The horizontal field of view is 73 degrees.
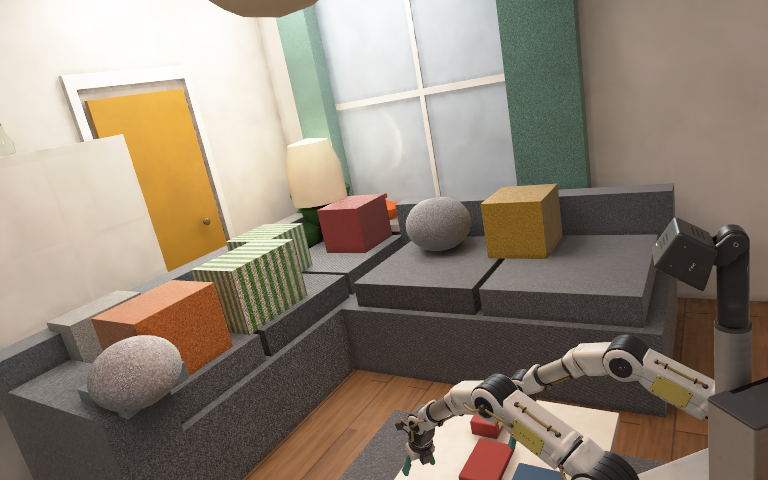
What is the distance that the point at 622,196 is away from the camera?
312.1cm

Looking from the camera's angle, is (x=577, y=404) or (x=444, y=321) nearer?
(x=577, y=404)

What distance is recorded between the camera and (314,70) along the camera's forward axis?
4.142m

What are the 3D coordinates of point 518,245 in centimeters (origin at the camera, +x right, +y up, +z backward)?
(79.7, -3.3, -307.1)

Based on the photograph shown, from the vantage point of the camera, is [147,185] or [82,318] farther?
[147,185]

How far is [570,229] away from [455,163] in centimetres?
105.6

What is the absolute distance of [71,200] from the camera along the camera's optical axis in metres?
2.904

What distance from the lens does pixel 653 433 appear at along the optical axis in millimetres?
2367

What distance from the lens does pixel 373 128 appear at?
4.257 m

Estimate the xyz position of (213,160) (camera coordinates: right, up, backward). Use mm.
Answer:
(-1333, 622, -4054)

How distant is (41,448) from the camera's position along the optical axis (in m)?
2.443

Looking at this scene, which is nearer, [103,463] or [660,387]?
[660,387]

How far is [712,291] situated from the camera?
3398 mm

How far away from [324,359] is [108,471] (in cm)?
129.6

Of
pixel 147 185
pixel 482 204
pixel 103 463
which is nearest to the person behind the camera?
pixel 103 463

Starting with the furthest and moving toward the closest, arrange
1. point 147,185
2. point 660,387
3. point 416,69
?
point 416,69, point 147,185, point 660,387

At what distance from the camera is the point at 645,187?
123.68 inches

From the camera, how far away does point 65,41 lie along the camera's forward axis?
124.72 inches

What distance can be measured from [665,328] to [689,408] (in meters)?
1.508

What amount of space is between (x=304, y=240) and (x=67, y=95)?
5.574 ft

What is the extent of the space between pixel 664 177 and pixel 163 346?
306.5cm

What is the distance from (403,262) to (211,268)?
1234mm

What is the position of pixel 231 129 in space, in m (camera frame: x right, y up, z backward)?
(-1.253, 0.908, -4.259)
